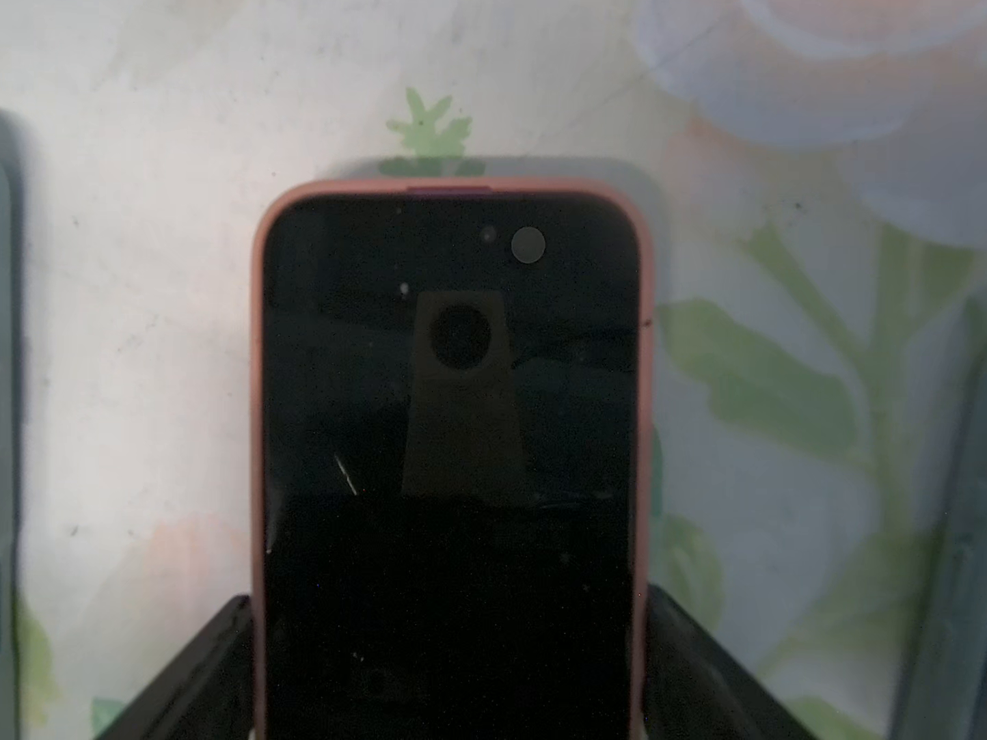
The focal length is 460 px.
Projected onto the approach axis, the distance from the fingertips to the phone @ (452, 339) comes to 15 millimeters.
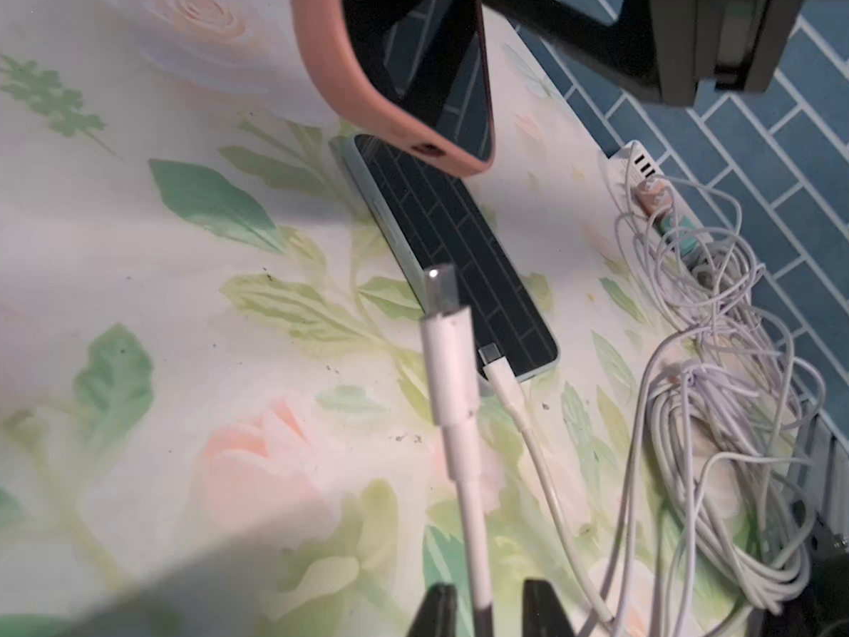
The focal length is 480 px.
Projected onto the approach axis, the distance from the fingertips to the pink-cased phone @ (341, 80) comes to 39 millimeters.
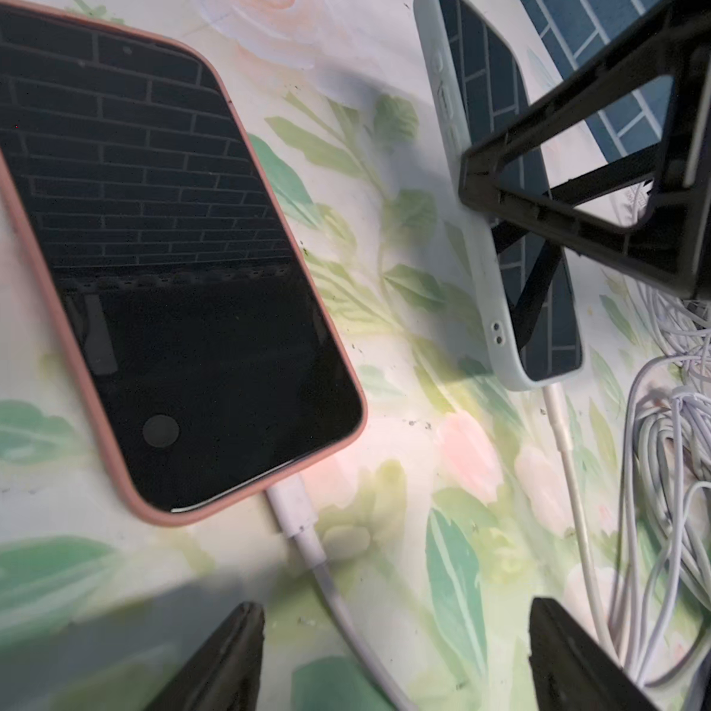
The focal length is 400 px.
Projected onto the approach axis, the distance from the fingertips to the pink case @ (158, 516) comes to 8 millimeters.
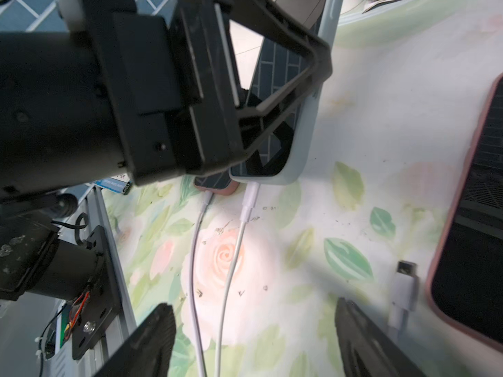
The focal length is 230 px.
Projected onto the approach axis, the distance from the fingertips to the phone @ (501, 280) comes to 11 millimeters.
